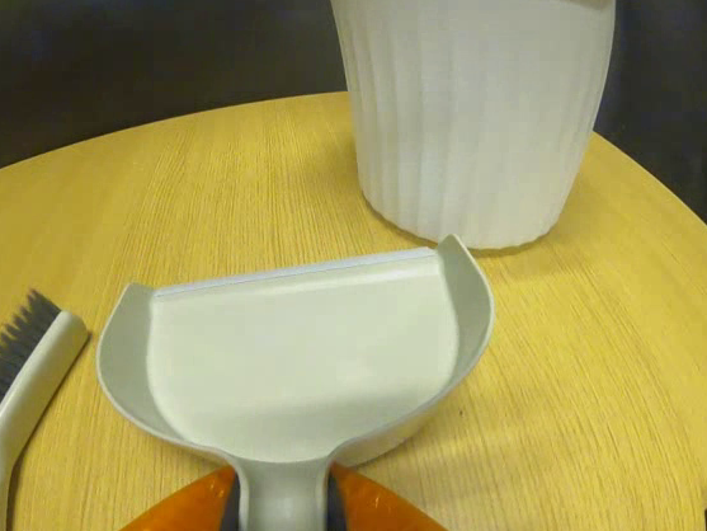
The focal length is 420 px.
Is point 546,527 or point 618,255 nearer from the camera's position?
point 546,527

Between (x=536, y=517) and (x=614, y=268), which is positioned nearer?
(x=536, y=517)

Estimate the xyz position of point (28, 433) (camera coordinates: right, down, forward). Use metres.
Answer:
(-0.175, 0.101, 0.159)

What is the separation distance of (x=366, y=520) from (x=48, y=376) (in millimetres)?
197

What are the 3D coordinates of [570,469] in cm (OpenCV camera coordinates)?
(11.4, 10.4, 16.3)

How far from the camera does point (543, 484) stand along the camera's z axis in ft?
0.52

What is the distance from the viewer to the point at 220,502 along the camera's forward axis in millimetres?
100

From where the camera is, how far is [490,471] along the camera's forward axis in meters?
0.16

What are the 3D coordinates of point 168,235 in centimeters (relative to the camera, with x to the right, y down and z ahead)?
(-14.0, -3.0, 29.9)

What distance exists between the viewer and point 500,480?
160 mm

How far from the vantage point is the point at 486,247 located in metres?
0.27

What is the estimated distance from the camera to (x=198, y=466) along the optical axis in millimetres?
160

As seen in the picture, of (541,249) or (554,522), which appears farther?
(541,249)

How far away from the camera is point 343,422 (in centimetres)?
16.9

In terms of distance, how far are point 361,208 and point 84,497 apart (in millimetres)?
278

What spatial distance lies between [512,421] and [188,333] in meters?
0.18

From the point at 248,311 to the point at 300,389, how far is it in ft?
0.20

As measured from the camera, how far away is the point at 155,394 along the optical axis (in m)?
0.18

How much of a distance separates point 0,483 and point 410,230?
30.0 centimetres

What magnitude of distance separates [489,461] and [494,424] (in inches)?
0.84

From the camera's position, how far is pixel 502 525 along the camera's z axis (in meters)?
0.14
